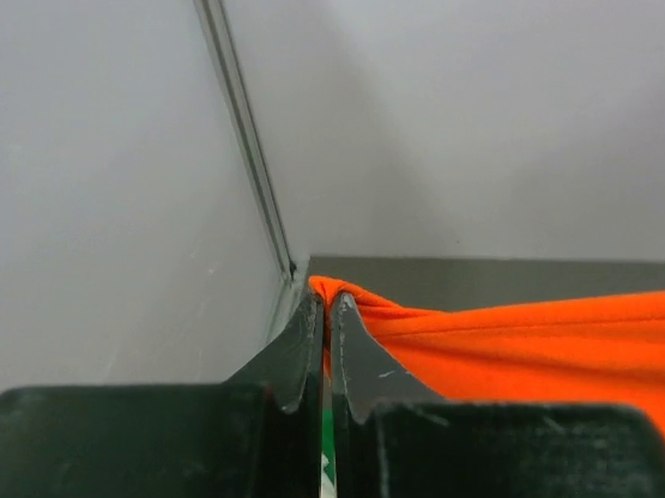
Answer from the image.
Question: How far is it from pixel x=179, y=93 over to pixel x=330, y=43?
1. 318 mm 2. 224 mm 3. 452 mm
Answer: 2

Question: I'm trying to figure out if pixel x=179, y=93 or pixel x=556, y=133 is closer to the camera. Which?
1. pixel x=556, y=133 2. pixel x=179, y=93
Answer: 2

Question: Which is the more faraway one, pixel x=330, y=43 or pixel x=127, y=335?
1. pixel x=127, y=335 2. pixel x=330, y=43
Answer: 2

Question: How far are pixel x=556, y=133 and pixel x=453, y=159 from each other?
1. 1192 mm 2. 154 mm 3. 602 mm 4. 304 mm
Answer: 2

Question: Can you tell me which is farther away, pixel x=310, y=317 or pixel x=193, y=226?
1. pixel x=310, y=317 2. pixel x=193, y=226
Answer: 2

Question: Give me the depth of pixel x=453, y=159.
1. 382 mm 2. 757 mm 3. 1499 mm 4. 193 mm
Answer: 2

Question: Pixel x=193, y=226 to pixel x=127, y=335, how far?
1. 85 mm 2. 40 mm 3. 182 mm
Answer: 3

